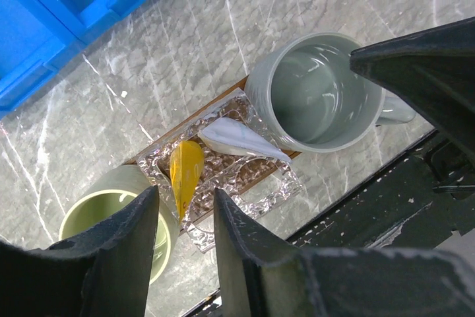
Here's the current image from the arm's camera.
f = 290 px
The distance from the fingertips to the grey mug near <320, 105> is 8.0 inches.
